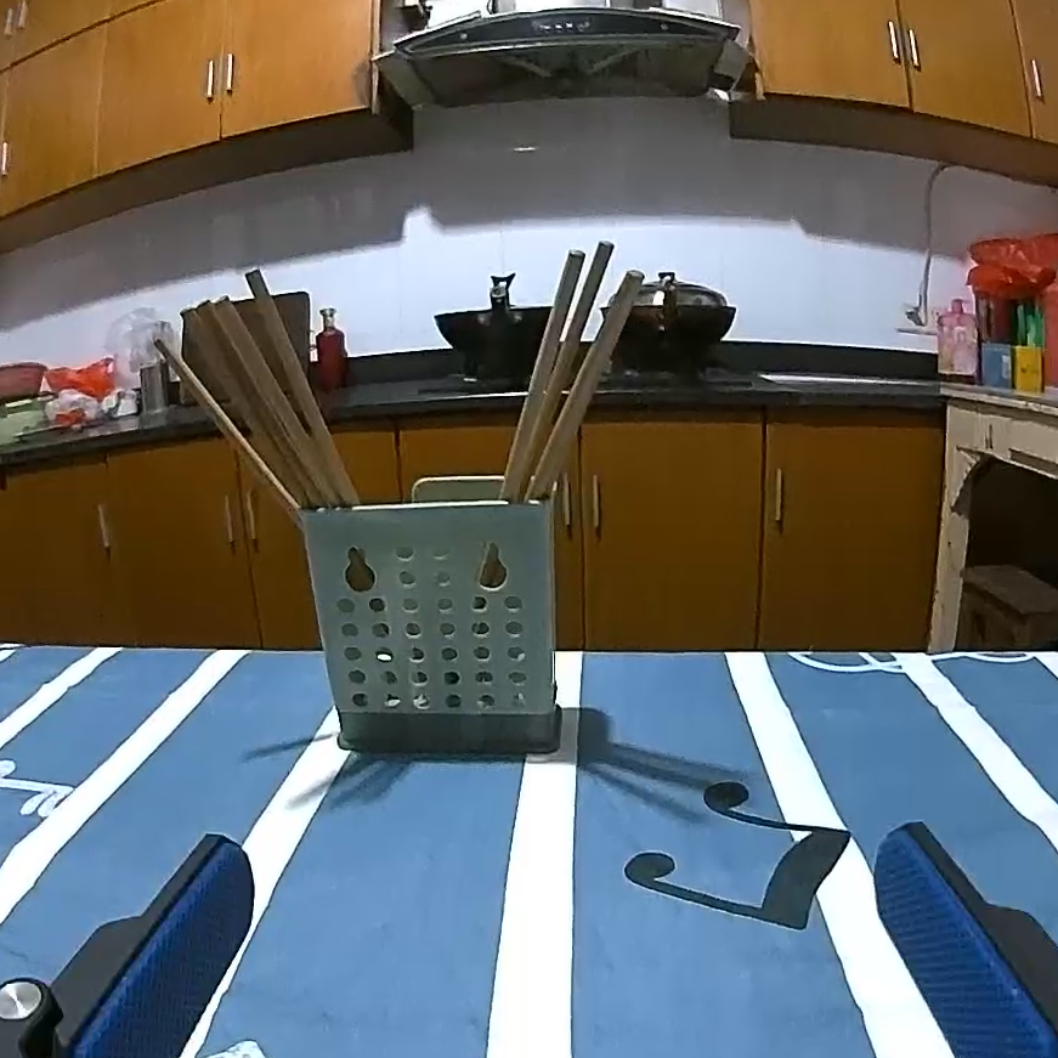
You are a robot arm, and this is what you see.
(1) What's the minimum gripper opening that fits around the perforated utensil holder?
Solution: About 12.9 centimetres
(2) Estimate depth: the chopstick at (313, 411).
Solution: About 34.0 centimetres
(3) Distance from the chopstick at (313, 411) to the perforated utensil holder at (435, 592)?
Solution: About 11.2 centimetres
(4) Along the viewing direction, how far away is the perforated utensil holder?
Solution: About 38.5 centimetres
